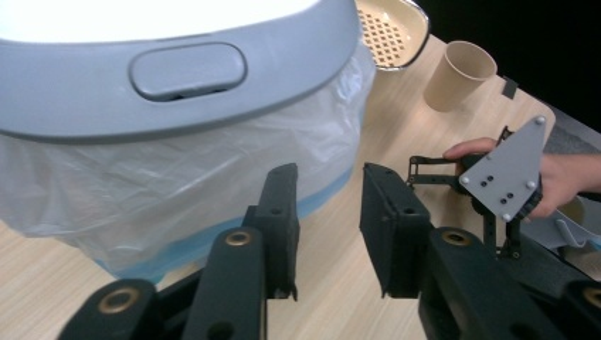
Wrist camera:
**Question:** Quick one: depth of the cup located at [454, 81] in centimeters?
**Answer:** 41.4 centimetres.

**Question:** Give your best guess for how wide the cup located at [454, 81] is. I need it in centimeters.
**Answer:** 6.0 centimetres.

